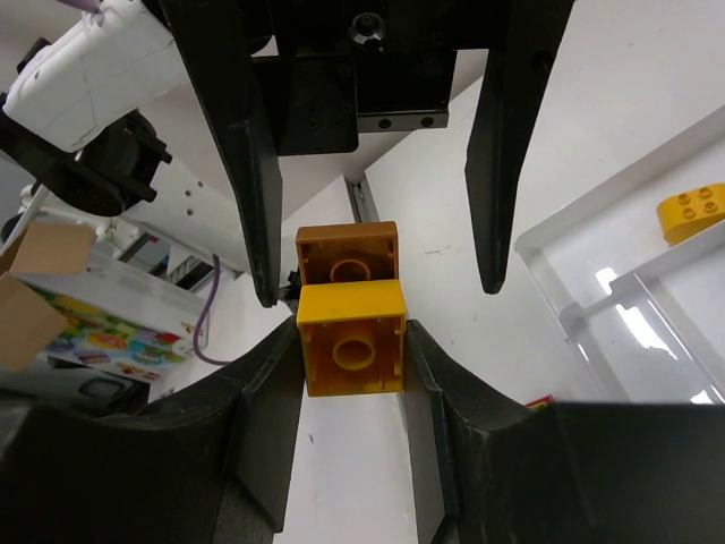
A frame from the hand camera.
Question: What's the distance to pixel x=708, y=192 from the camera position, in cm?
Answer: 38.8cm.

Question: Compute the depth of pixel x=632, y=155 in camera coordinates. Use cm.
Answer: 49.5cm.

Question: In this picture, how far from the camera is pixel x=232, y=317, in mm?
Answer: 878mm.

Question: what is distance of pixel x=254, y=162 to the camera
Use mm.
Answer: 154mm.

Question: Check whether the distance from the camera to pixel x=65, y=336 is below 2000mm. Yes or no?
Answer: Yes.

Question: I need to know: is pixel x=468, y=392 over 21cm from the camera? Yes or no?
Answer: No.

